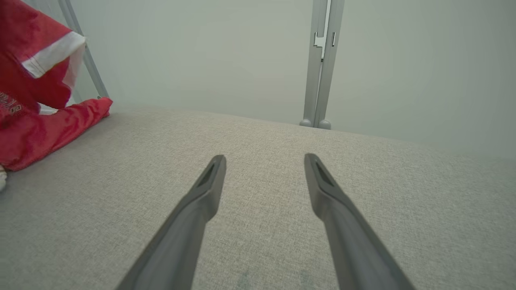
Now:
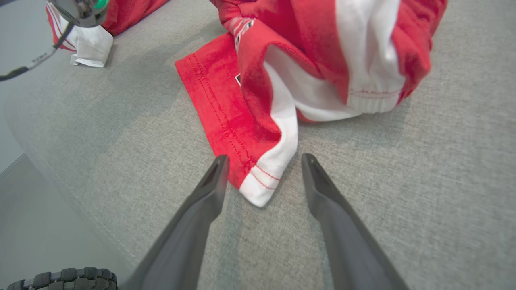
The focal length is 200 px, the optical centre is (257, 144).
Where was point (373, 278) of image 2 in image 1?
on the gripper
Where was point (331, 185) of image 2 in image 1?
on the gripper
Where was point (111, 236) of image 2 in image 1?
out of view
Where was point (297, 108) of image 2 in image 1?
out of view
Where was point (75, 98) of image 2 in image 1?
out of view
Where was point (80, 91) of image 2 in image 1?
out of view
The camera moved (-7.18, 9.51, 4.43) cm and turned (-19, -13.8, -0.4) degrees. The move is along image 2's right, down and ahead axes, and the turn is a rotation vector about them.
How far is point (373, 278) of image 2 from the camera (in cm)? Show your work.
In image 1: it moves with the camera, so can't triangulate
Depth ~ 5.3 cm
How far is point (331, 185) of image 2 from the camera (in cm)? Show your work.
In image 1: it moves with the camera, so can't triangulate
Depth ~ 8.2 cm
